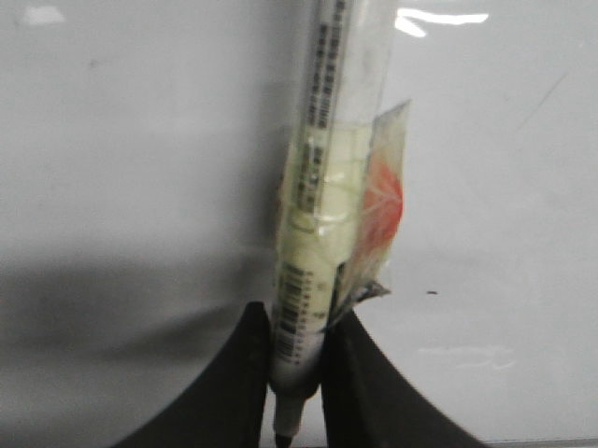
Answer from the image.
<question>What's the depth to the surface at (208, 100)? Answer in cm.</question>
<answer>The depth is 11.6 cm.</answer>
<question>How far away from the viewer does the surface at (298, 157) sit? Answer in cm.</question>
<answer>Roughly 8.4 cm from the viewpoint.</answer>
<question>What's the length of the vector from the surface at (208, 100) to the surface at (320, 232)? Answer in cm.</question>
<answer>The distance is about 5.1 cm.</answer>
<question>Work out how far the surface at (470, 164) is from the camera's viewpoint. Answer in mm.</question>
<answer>Around 128 mm.</answer>
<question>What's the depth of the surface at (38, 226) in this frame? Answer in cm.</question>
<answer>12.9 cm or so.</answer>
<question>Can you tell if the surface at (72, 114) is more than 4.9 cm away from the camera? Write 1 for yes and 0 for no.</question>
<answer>1</answer>
